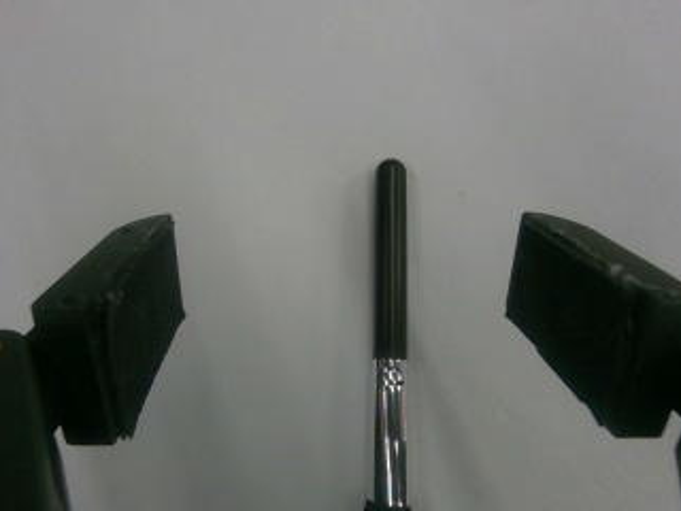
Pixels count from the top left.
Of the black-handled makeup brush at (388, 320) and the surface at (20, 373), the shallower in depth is the surface at (20, 373).
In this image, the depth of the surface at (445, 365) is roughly 6.5 inches.
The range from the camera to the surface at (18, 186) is 7.3 inches.
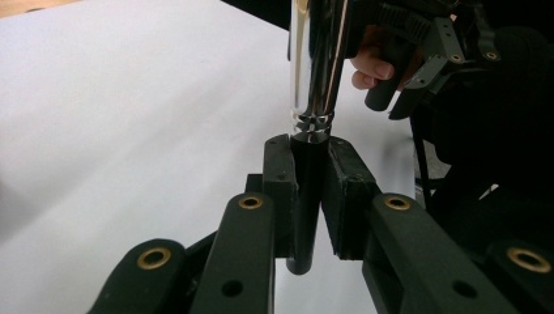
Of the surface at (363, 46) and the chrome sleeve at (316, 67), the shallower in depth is the chrome sleeve at (316, 67).
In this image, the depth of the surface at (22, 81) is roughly 10.3 inches.
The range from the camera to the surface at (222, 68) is 14.6 inches.
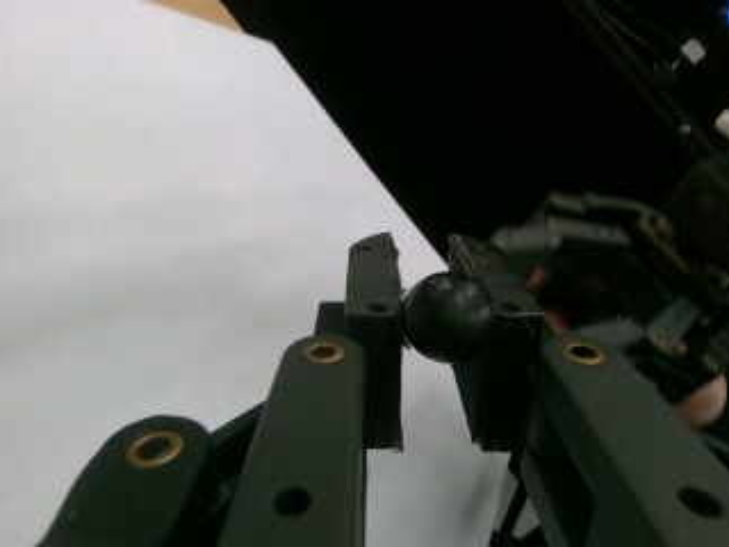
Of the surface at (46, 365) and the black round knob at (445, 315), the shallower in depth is the black round knob at (445, 315).
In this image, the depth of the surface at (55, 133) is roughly 10.4 inches.
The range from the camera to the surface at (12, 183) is 8.9 inches.
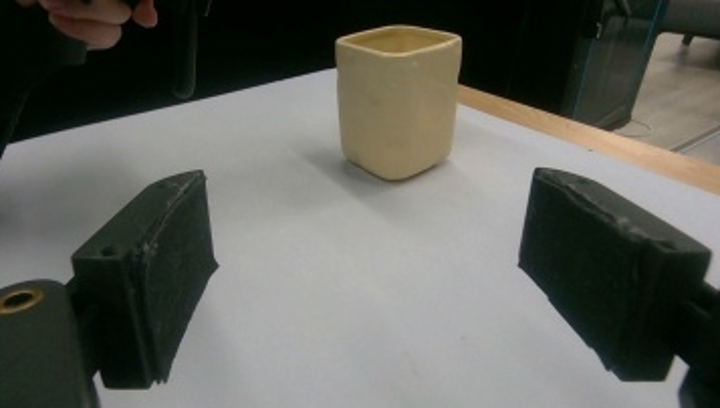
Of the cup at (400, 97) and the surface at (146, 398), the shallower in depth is the surface at (146, 398).
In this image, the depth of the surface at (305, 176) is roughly 15.7 inches.
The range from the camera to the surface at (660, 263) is 2.9 inches.
